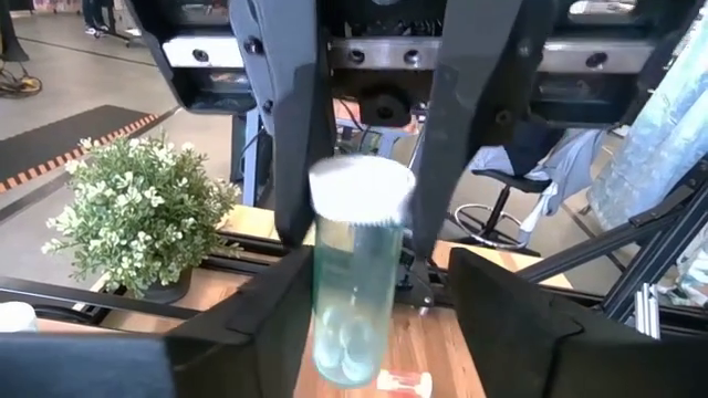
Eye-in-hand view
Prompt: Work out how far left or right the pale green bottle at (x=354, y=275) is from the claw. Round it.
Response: My estimate is 1 cm left.

